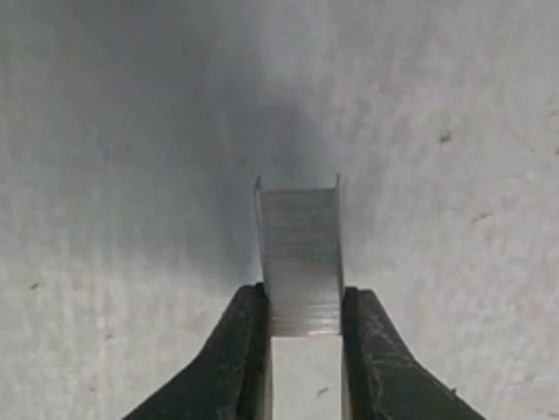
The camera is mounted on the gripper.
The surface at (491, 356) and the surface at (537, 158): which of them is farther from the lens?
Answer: surface at (491, 356)
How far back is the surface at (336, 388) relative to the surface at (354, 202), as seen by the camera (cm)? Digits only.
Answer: 2.9
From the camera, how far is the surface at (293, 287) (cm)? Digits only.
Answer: 14.5
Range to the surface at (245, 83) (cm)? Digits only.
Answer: 13.0
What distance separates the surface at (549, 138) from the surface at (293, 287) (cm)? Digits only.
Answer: 5.1
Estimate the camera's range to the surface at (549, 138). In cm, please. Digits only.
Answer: 14.7
